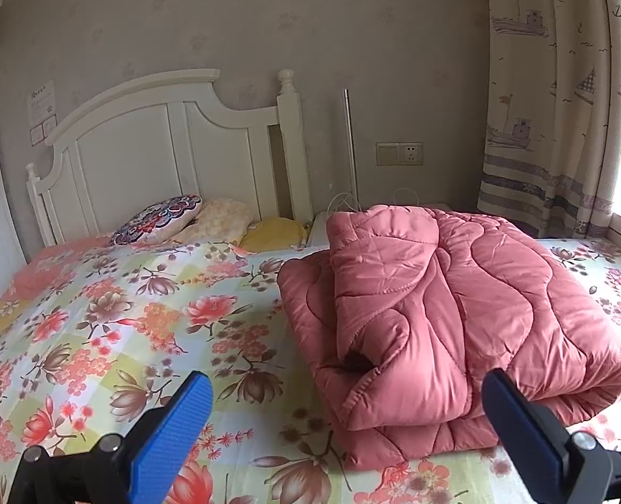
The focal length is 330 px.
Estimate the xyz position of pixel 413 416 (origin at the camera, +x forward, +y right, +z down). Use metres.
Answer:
(0.157, 0.056, 0.091)

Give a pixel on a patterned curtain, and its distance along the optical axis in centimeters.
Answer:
(555, 93), 60.5 centimeters

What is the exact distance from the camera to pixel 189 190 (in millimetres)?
1265

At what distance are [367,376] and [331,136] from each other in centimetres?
111.9

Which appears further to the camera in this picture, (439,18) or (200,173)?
(200,173)

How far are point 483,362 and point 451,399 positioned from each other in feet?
0.10

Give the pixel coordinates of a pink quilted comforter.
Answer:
[444,315]

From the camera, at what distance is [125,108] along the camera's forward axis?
3.720 feet

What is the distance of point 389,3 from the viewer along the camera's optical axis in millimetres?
920

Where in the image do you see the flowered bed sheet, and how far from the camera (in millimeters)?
(148, 336), 390 millimeters

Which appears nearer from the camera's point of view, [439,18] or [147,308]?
[147,308]

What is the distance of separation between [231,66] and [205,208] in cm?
56.1

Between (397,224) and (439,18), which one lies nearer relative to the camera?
(397,224)

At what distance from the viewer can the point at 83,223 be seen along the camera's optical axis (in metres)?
1.38

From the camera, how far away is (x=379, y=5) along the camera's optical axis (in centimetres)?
93.1

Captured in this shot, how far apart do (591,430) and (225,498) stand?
0.33 meters

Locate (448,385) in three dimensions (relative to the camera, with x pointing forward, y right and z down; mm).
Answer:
(164, 79, 76)

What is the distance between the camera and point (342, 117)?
1.13 m

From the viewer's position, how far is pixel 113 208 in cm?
133.4

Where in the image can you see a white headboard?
[164,151]

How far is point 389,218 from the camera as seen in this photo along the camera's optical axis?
0.32 m
